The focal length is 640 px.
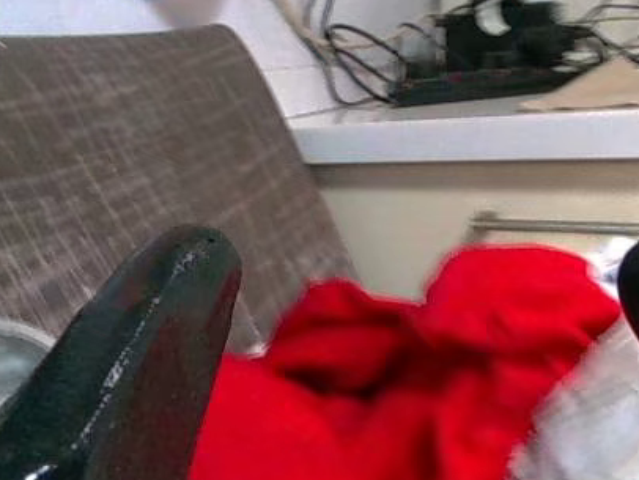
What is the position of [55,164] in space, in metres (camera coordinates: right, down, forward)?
(-0.154, -0.045, 0.390)

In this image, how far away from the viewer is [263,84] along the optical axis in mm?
555

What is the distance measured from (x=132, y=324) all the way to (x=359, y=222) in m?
0.521

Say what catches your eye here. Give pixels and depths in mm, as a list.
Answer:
- red garment (386, 416): 248 mm

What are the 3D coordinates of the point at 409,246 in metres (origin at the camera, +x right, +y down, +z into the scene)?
(0.082, 0.006, 0.568)

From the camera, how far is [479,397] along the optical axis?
0.702 ft

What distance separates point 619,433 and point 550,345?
5.2 centimetres

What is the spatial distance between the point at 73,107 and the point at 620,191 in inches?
15.19

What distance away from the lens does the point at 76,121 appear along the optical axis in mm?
413

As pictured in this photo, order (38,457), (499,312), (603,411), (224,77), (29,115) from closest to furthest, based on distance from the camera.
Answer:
(38,457) → (603,411) → (499,312) → (29,115) → (224,77)

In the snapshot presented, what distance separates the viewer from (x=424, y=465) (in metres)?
0.214

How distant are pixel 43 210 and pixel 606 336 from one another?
0.993ft

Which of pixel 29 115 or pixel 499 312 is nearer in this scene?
pixel 499 312

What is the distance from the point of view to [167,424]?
75mm

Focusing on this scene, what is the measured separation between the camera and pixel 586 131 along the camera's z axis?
451 millimetres

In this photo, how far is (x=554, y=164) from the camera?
47.7 cm

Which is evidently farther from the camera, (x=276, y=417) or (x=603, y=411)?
(x=276, y=417)

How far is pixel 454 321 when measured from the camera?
23.7 cm
